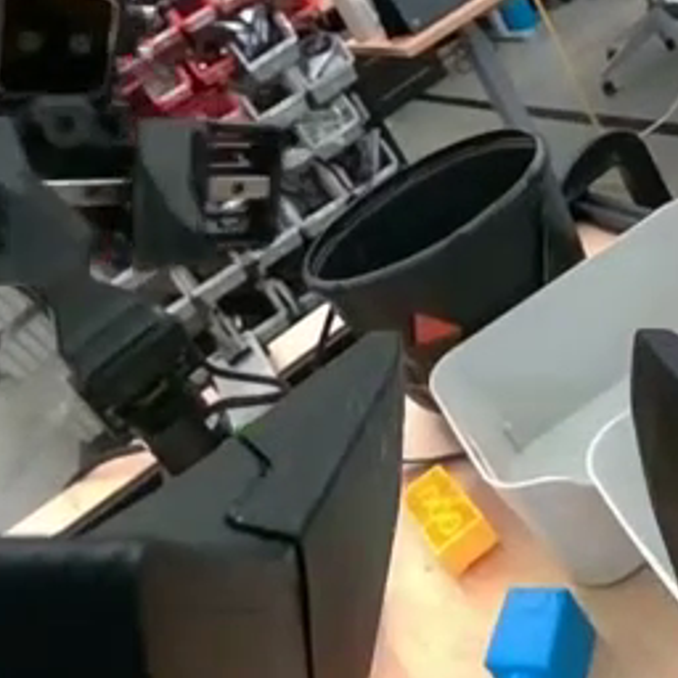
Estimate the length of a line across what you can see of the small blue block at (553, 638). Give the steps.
Real size: about 4.3 cm
Opposite edges: (493, 638), (591, 638)
Apparent size = 591 - 493 = 98 px
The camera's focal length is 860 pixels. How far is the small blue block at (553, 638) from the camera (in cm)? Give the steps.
Distance from the camera = focal length * real size / apparent size = 860 * 4.3 / 98 = 37.7 cm
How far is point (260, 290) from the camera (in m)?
2.309
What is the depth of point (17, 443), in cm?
334.0
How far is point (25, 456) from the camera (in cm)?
317.1
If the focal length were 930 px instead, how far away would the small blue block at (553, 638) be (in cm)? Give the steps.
Distance from the camera = focal length * real size / apparent size = 930 * 4.3 / 98 = 40.8 cm
